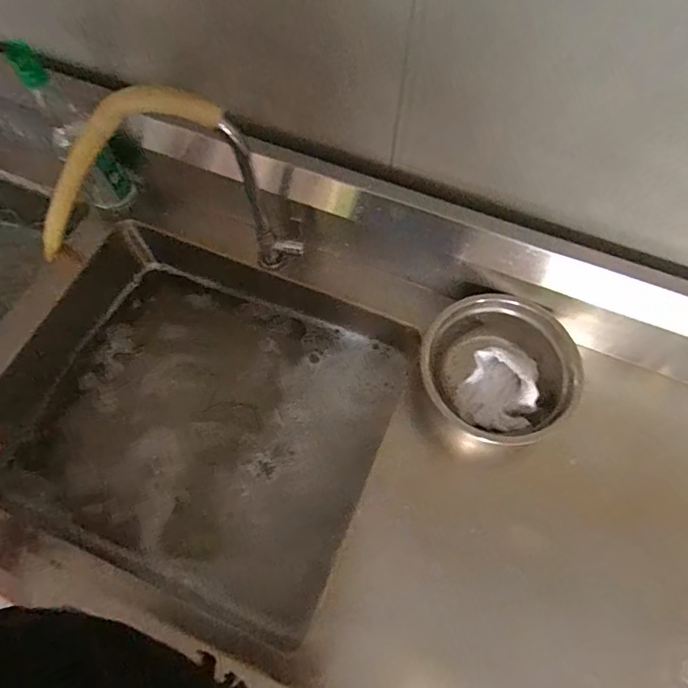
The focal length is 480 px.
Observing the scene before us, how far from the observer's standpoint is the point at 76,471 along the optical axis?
0.695m

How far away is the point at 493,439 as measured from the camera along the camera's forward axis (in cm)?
57.1

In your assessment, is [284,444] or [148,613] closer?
[148,613]

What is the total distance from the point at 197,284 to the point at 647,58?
2.247 feet

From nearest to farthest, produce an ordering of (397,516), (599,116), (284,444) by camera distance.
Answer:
1. (599,116)
2. (397,516)
3. (284,444)

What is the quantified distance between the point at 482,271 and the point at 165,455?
52.2cm

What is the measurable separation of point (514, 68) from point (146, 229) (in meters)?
0.569

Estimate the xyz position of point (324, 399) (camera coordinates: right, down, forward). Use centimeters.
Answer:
(-3.0, 8.8, 76.6)

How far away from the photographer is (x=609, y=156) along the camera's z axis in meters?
0.505

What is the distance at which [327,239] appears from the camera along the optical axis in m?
0.682

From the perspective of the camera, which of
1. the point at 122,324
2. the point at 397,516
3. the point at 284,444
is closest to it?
the point at 397,516

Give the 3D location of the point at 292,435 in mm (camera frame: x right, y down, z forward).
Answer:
(-79, 141, 740)

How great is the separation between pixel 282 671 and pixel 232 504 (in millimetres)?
231

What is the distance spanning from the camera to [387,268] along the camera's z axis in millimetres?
703

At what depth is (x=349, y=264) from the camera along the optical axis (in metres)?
0.708

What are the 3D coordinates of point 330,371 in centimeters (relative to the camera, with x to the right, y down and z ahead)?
(-2.2, 4.4, 78.1)

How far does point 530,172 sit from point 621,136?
0.327ft

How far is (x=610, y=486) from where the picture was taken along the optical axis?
624mm

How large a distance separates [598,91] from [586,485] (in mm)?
457

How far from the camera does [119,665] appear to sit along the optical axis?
0.460 m

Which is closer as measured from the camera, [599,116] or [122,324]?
[599,116]

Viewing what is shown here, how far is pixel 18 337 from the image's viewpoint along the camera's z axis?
2.259 ft

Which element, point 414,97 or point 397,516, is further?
point 397,516
